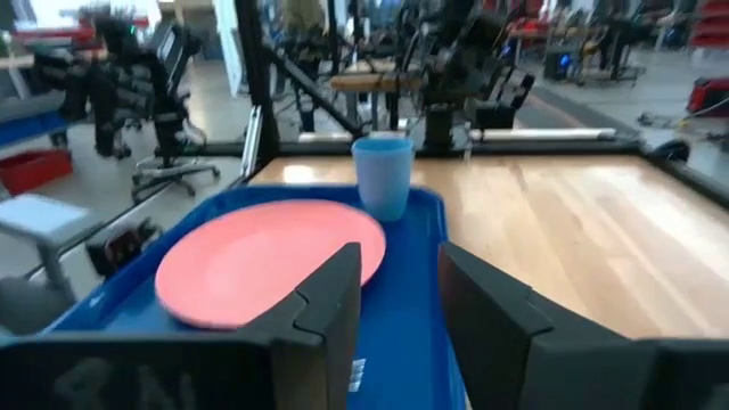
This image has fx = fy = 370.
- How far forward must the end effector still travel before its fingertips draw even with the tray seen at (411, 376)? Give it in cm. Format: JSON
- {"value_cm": 10.4}
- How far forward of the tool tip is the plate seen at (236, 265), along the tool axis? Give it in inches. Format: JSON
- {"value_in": 10.1}
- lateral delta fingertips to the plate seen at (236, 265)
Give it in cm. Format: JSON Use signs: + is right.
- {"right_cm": -15.0}
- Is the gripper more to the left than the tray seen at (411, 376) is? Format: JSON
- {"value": true}
